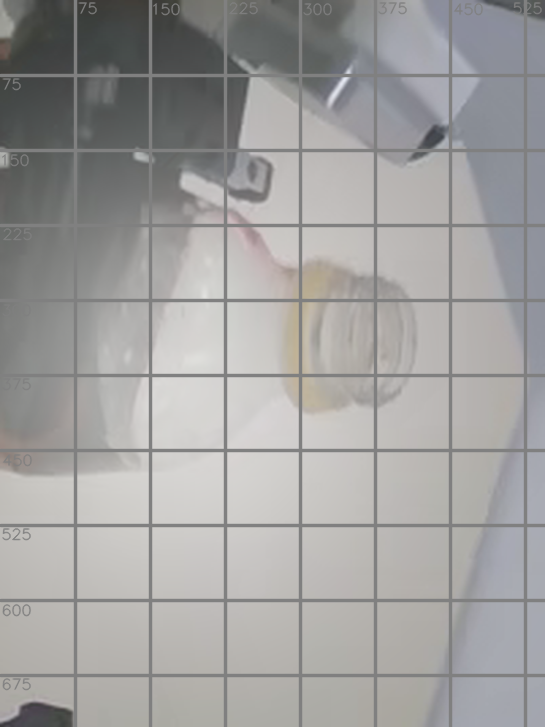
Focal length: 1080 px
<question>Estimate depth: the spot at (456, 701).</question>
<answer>approximately 72.4 centimetres</answer>
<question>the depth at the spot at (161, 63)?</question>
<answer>approximately 23.7 centimetres</answer>
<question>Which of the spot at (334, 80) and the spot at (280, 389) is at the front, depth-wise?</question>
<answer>the spot at (334, 80)</answer>
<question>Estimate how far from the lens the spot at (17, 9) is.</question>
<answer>approximately 25.8 centimetres</answer>
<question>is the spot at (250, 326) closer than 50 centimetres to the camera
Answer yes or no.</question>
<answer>yes</answer>
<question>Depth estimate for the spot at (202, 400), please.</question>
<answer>approximately 23.3 centimetres</answer>
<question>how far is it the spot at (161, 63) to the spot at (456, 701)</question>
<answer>approximately 57.8 centimetres</answer>
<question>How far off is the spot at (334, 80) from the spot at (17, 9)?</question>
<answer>approximately 9.9 centimetres</answer>
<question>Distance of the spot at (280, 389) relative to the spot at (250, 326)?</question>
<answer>approximately 1.8 centimetres</answer>
